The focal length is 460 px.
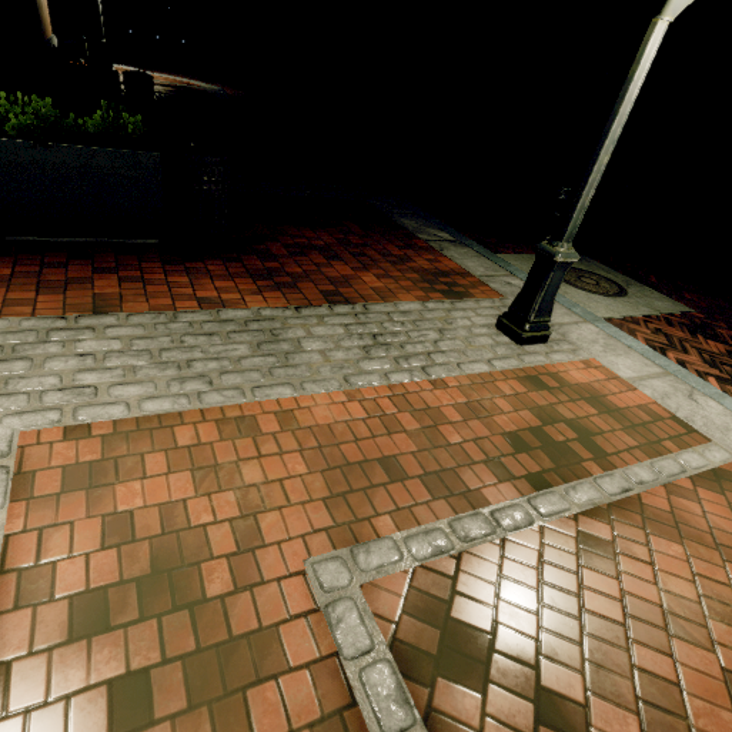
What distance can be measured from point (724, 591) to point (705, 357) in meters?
3.72

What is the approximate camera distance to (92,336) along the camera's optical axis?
10.3ft

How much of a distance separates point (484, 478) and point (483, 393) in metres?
0.95

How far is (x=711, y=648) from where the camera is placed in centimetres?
207

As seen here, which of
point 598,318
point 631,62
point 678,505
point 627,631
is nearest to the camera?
point 627,631

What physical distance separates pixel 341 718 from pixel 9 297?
3679 mm

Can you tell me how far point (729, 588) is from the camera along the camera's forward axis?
7.82ft

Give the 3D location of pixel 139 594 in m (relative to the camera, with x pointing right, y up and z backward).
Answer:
(-0.92, -0.93, -1.77)

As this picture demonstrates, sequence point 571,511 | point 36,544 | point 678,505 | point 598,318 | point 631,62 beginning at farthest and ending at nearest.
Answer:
point 598,318, point 631,62, point 678,505, point 571,511, point 36,544

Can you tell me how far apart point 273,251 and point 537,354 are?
3021mm

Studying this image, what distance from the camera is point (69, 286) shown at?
372 centimetres

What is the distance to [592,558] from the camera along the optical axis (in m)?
2.38

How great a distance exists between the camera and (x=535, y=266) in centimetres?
415

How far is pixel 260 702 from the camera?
1.54 m

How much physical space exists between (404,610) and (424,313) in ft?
9.99

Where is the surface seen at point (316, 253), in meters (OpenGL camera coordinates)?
(-0.59, 1.31, -5.42)

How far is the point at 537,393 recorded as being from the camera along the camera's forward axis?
3.69 m

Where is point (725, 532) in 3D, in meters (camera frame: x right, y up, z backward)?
(2.12, -0.99, -2.74)

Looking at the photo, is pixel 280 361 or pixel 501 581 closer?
pixel 501 581

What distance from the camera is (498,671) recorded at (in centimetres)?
179

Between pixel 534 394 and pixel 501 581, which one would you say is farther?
pixel 534 394

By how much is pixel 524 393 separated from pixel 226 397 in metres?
2.28

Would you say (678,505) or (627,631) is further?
(678,505)
